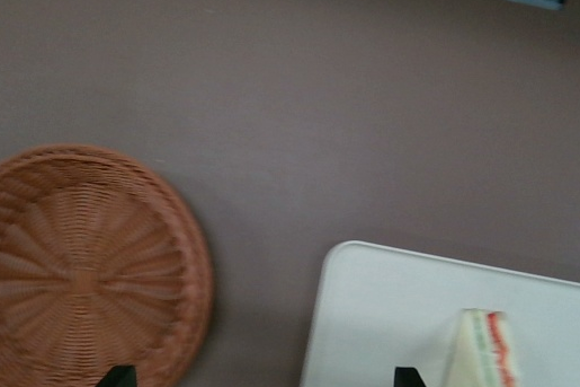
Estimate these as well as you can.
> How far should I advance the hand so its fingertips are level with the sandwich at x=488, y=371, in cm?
Around 26.6 centimeters forward.
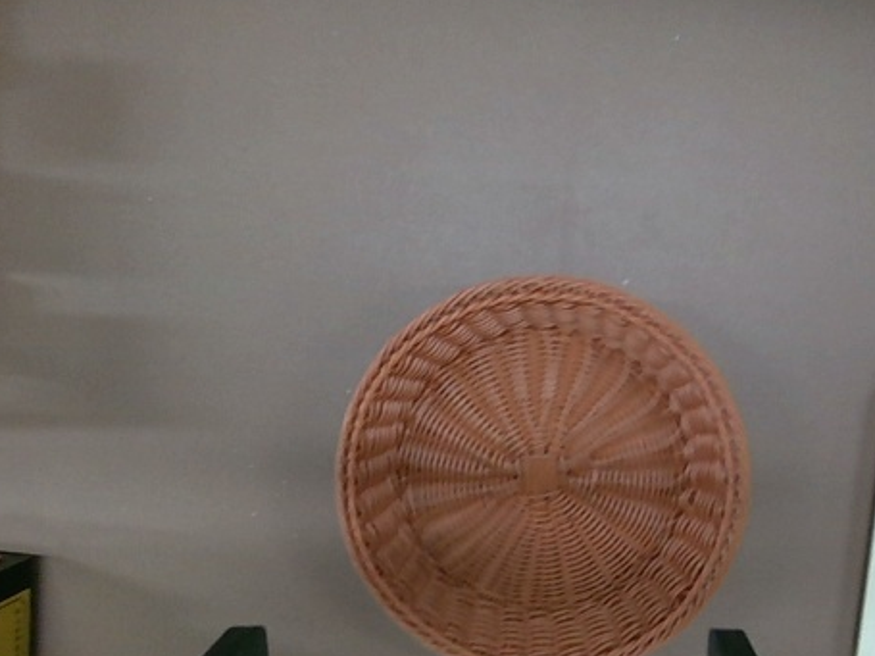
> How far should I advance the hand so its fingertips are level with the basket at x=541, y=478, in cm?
Around 40.1 centimeters forward.
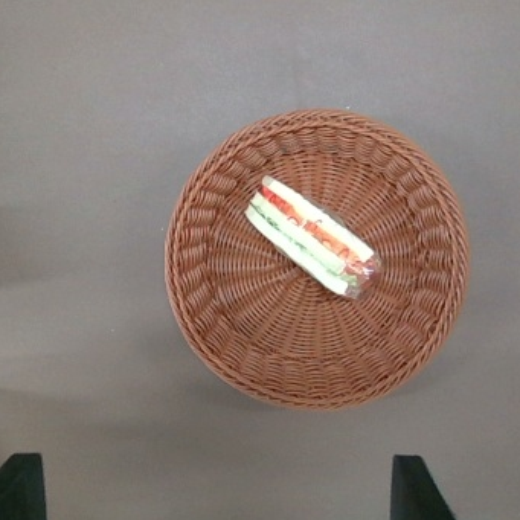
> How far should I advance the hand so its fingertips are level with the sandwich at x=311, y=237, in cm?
Around 37.0 centimeters forward.
